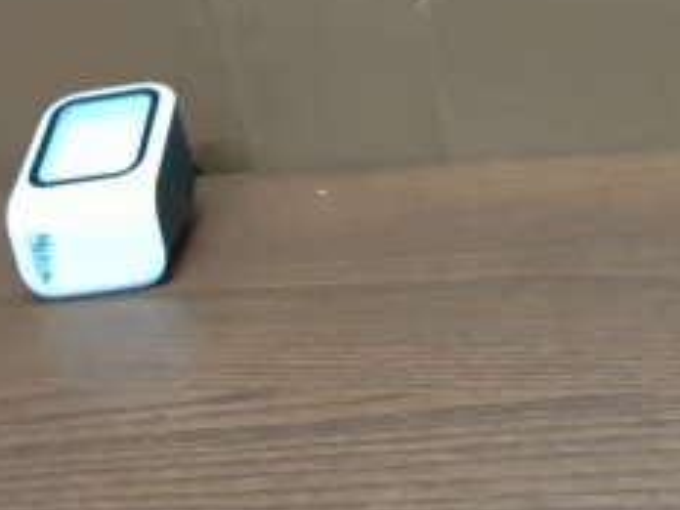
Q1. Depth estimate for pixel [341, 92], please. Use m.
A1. 0.654 m

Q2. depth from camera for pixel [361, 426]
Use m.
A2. 0.419 m

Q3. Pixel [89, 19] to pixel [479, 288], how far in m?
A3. 0.370 m

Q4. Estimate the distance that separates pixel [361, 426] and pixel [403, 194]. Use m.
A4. 0.233 m

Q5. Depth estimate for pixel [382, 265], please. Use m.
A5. 0.541 m

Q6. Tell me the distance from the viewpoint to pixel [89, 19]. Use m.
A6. 0.693 m

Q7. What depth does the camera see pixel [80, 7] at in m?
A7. 0.690 m

